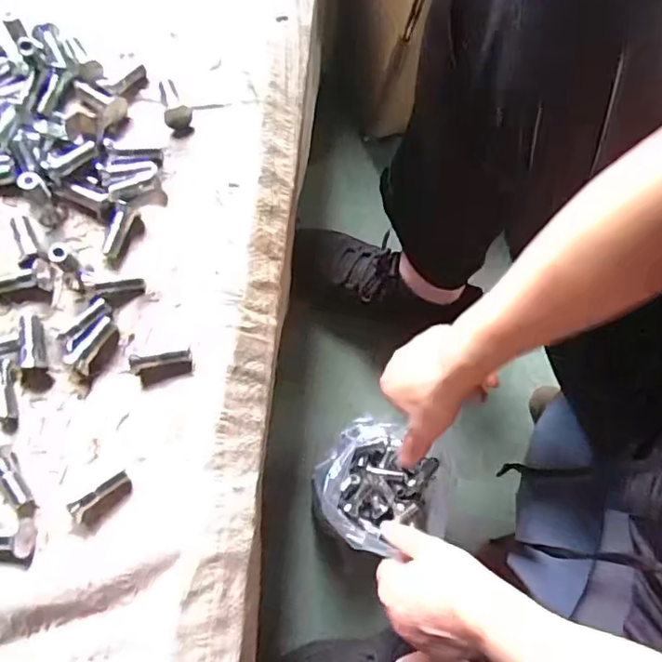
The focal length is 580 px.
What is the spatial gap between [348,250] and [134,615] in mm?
433

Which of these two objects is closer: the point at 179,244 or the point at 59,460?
the point at 59,460

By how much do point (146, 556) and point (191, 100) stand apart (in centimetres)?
30.0

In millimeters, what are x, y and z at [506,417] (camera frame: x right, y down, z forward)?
(220, 108, 723)

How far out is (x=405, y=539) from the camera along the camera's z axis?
17.78 inches

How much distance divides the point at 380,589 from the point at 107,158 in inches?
14.02

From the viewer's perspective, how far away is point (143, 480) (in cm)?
33.2

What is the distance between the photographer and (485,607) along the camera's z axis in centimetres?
37.9

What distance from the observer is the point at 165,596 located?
314 mm

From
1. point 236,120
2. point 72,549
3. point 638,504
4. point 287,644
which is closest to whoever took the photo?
point 72,549

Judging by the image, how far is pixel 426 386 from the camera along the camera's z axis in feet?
1.357

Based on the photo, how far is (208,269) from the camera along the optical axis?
37.0cm

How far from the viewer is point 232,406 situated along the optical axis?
35.1cm

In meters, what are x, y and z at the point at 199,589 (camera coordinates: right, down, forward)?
(-0.072, 0.142, 0.317)

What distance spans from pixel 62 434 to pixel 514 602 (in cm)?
30.2

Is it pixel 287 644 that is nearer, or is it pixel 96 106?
pixel 96 106

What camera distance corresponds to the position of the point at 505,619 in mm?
368

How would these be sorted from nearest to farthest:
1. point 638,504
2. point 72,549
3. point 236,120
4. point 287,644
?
point 72,549, point 638,504, point 236,120, point 287,644

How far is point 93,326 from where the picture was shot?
1.147ft

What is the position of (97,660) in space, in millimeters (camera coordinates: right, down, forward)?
(-125, 176, 308)

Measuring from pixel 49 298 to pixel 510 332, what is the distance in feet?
0.939

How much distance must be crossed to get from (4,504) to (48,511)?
0.025 metres

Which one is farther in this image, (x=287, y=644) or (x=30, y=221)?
(x=287, y=644)
